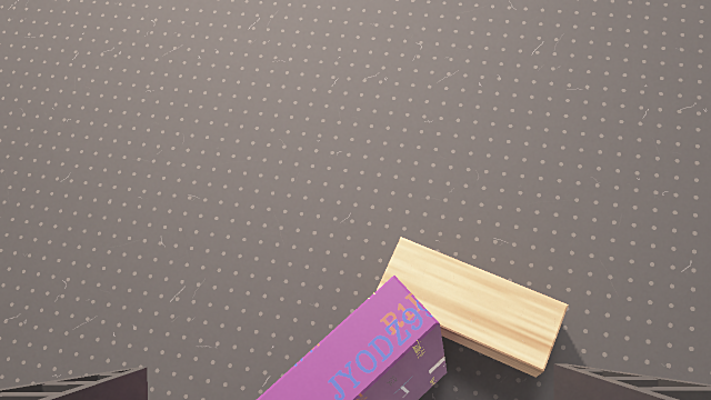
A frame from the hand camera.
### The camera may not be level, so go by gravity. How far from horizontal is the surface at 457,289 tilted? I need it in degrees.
approx. 0 degrees

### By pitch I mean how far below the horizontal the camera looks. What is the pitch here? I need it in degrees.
approx. 68 degrees

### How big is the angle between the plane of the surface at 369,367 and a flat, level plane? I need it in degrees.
approx. 0 degrees

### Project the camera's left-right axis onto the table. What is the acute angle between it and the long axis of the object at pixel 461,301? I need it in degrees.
approx. 25 degrees

